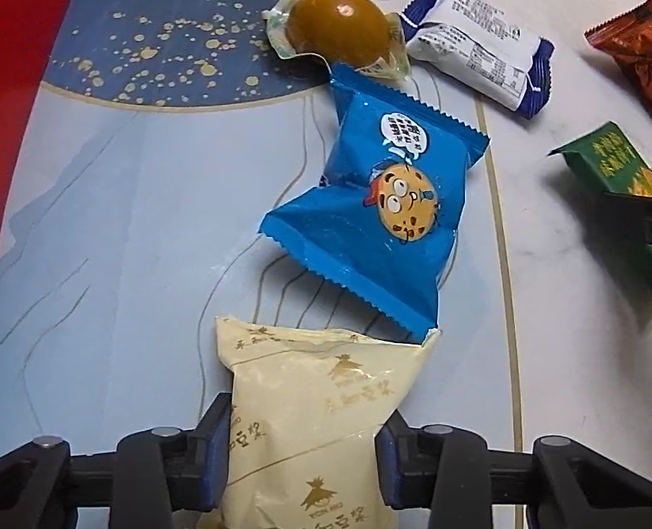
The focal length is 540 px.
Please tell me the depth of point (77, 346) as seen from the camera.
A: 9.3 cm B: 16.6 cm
B

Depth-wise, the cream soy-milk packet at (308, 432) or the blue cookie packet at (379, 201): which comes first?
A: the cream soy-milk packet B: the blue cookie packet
A

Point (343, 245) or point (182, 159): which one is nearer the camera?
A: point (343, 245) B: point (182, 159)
A

